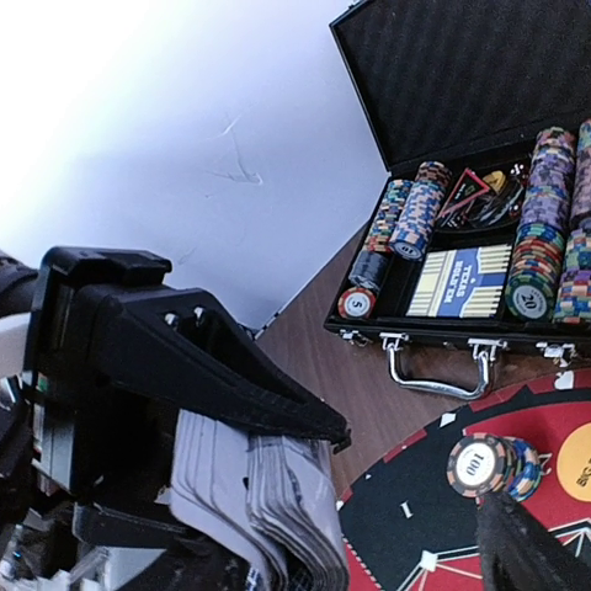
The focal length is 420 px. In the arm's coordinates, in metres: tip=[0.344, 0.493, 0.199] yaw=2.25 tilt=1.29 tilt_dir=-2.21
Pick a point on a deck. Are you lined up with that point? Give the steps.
Deck: at (265, 491)
Where the gripper would land if lowered vertically: (363, 516)
Error right in the picture ≈ -0.008 m
Error up in the picture ≈ 0.003 m
Picture right, in the arm's axes = (cos(yaw), sin(yaw)) = (cos(2.25), sin(2.25)) = (-0.628, 0.778)
Picture up, in the arm's axes = (-sin(yaw), cos(yaw)) = (-0.778, -0.628)
Move = error right · picture right + error up · picture up = -0.008 · (-0.628, 0.778) + 0.003 · (-0.778, -0.628) = (0.003, -0.008) m
New position = tip + move = (0.344, 0.493) + (0.003, -0.008) = (0.347, 0.485) m
Length of the move = √(0.003² + (-0.008)²) = 0.009 m
Lined up (within 0.02 m)? 0.009 < 0.02, so yes
